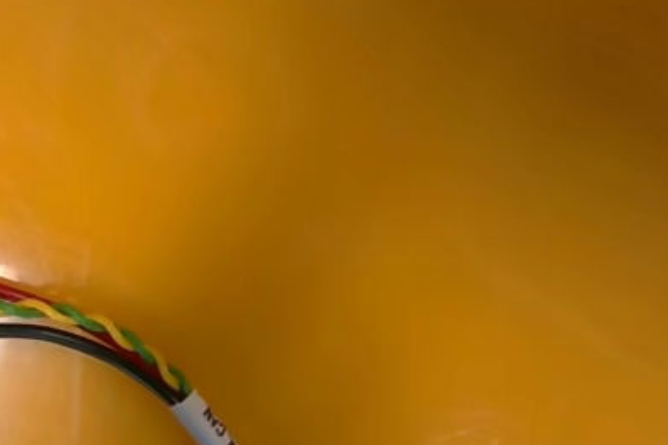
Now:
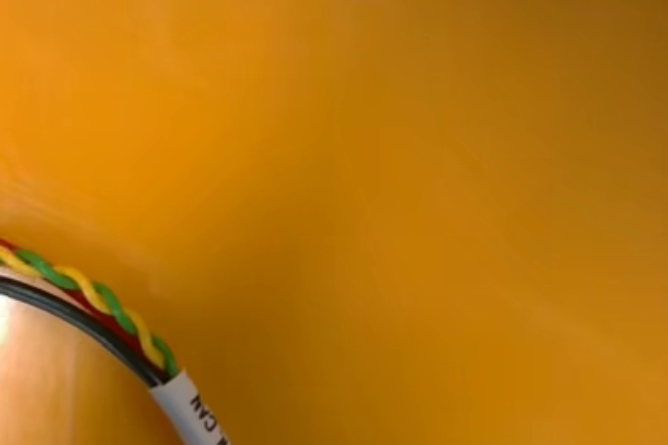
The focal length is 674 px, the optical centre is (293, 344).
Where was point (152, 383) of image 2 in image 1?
[170, 402]
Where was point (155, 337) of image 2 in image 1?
[170, 365]
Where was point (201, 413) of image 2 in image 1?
[212, 422]
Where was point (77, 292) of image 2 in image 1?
[105, 334]
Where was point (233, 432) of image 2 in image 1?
[235, 438]
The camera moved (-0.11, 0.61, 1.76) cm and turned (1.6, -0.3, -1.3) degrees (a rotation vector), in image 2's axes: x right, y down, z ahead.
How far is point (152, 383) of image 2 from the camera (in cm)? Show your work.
Same point in image 1: (170, 402)
Lens distortion: small
Corrected for the turn = (170, 402) rotated by (-1.6, 0.3, 1.3) degrees = (172, 418)
Shift in y = 418 - 383 = 35 px
Pixels from centre = 418 - 344 = 74 px
Depth = (focal length * move down - pixels from centre * move ahead) / shift = (674 * 0.61 - 74 * 1.76) / 35 = (411.14 - 130.24) / 35 = 280.9 / 35 = 8.0 cm
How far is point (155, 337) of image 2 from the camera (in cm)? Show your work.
Same point in image 1: (170, 365)
Lens distortion: small
Corrected for the turn = (170, 365) rotated by (-1.6, 0.3, 1.3) degrees = (173, 381)
Shift in y = 381 - 337 = 44 px
Pixels from centre = 381 - 344 = 37 px
Depth = (focal length * move down - pixels from centre * move ahead) / shift = (674 * 0.61 - 37 * 1.76) / 44 = (411.14 - 65.12) / 44 = 346.02 / 44 = 7.9 cm
